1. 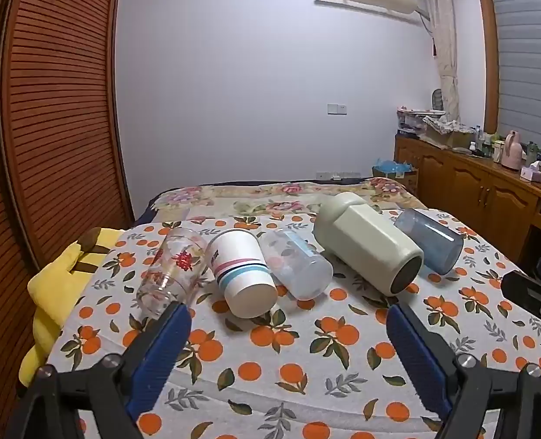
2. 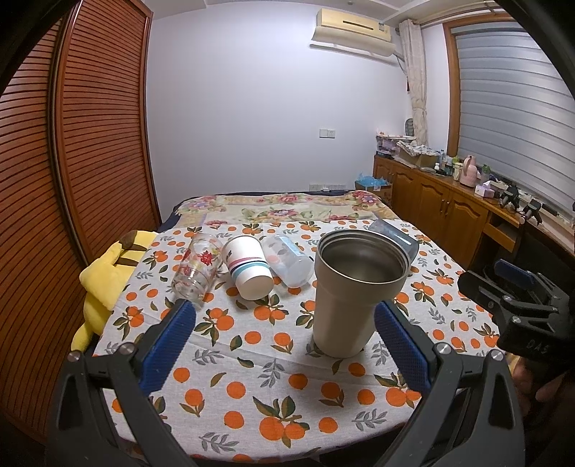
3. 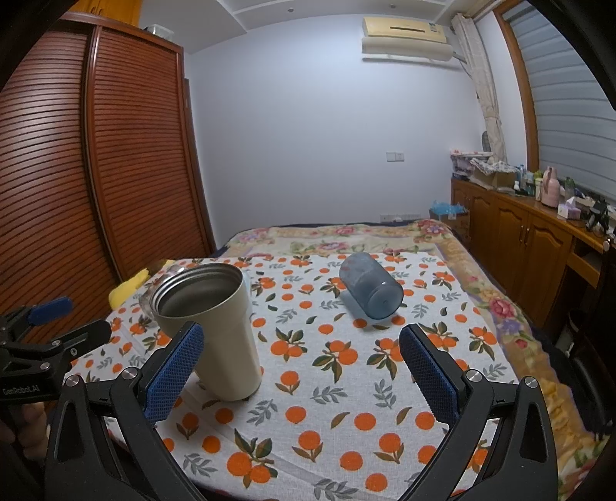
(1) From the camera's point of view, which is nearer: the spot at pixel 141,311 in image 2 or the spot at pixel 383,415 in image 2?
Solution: The spot at pixel 383,415 in image 2.
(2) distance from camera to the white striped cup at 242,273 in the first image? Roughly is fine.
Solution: Around 257 mm.
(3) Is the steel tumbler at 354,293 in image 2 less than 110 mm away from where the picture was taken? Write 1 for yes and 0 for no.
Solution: 0
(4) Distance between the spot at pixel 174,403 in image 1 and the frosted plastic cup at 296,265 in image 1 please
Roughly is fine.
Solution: Around 185 mm.
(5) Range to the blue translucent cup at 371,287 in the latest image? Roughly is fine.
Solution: Around 303 mm.
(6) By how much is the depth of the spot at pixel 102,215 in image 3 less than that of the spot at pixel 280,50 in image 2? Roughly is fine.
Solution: 925 mm.
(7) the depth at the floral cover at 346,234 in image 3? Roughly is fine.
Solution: Around 1383 mm.
